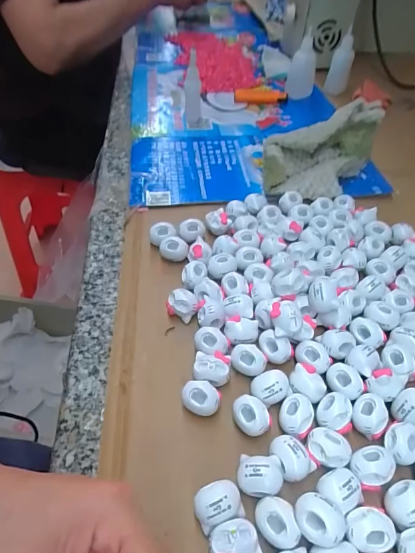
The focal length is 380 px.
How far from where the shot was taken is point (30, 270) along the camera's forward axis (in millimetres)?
1090

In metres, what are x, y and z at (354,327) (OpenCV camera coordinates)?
(0.113, 0.039, 0.292)

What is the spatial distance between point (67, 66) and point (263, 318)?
0.60 meters

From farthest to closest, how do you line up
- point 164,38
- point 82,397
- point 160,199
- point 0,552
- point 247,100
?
point 164,38
point 247,100
point 160,199
point 82,397
point 0,552

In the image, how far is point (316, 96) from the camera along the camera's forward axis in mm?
597

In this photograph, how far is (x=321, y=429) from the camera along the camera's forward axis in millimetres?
238

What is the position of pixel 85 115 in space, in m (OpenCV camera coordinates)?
(-0.237, -0.313, 0.742)

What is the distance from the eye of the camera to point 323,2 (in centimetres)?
58.9

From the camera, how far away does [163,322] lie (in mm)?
308

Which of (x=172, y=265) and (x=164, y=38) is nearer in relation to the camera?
(x=172, y=265)

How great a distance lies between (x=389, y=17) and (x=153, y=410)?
76.4cm

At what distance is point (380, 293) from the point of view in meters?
0.31

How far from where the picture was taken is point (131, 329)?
307mm

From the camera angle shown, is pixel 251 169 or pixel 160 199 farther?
pixel 251 169

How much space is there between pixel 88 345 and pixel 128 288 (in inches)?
2.47

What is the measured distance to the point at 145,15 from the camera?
0.70 m

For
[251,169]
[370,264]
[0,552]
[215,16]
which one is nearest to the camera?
[0,552]

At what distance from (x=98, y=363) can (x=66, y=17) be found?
1.836 ft

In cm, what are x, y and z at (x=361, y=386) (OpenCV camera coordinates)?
(10.4, 7.4, 25.7)

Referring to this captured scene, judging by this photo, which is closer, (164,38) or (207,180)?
(207,180)

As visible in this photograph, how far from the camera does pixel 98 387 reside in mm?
277

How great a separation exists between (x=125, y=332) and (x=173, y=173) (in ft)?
0.72

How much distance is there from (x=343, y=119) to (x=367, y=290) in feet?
0.63
